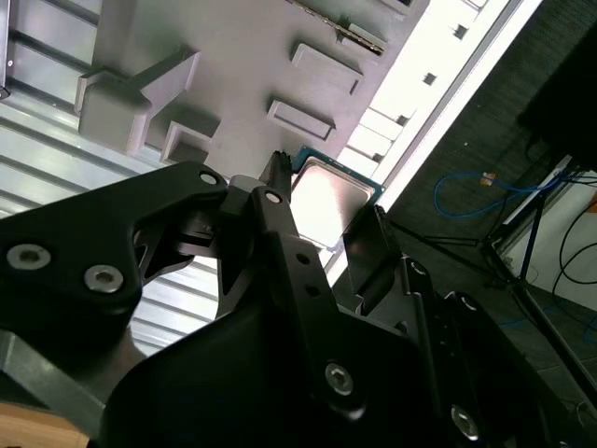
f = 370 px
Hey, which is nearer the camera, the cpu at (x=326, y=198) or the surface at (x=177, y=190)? surface at (x=177, y=190)
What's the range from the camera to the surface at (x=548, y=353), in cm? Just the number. 180.2
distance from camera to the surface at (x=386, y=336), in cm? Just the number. 8.6
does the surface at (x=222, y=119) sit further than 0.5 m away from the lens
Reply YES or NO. NO
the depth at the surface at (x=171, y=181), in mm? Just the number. 100
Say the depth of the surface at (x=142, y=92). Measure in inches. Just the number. 7.5
